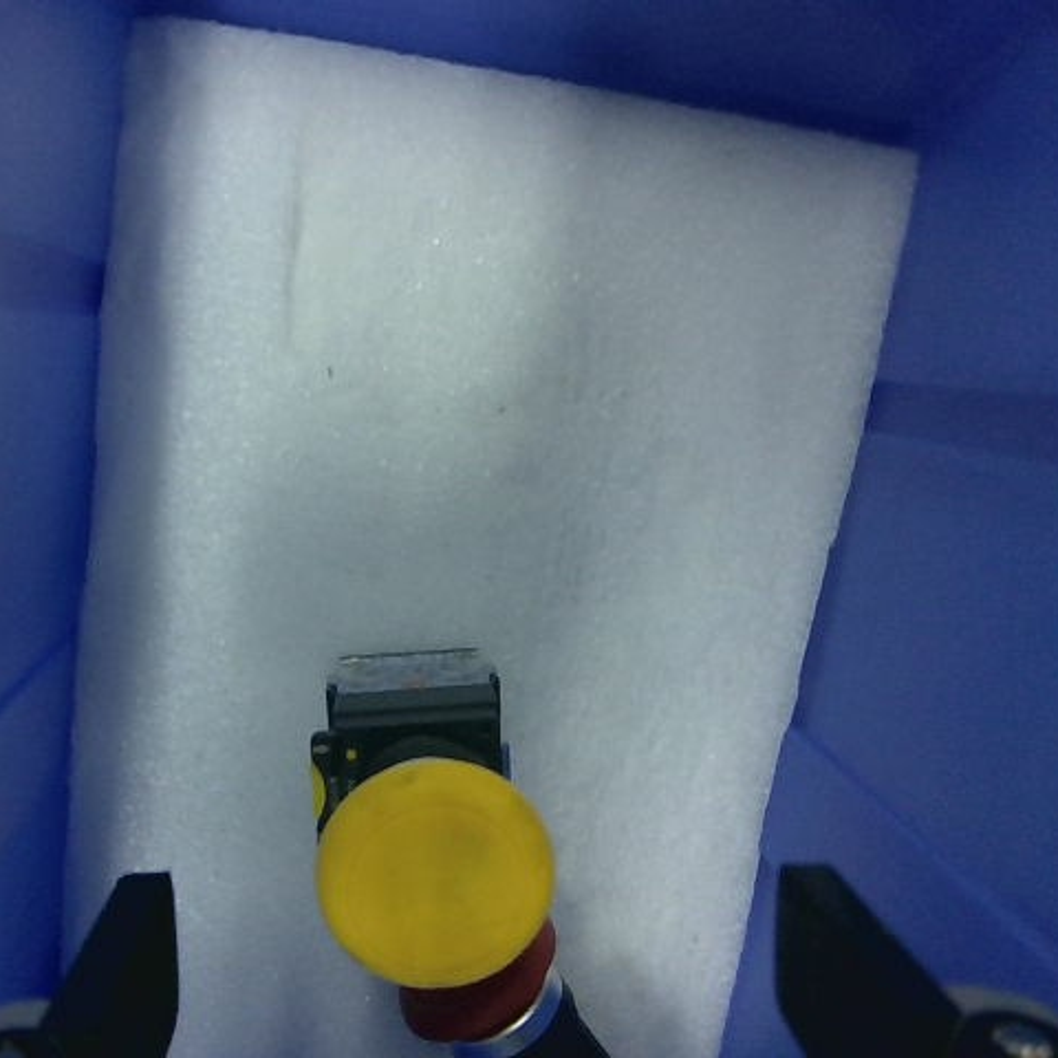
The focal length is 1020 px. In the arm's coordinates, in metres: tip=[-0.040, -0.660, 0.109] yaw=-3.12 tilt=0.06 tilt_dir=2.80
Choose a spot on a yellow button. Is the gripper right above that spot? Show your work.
Yellow button: pixel (435, 869)
Going straight down, the gripper lands at: (467, 893)
Gap right in the picture ≈ -0.005 m
Gap up in the picture ≈ 0.004 m
Picture right, in the arm's axes = (cos(yaw), sin(yaw)) = (cos(-3.12), sin(-3.12)) = (-1.000, -0.022)
Picture up, in the arm's axes = (-sin(yaw), cos(yaw)) = (0.022, -1.000)
Move = gap right × picture right + gap up × picture up = -0.005 × (-1.000, -0.022) + 0.004 × (0.022, -1.000) = (0.005, -0.004) m
Goal = tip + move = (-0.040, -0.660) + (0.005, -0.004) = (-0.035, -0.664) m
Distance to move = √(0.005² + (-0.004)²) = 0.006 m
Lined up (within 0.02 m)? 0.006 < 0.02, so yes
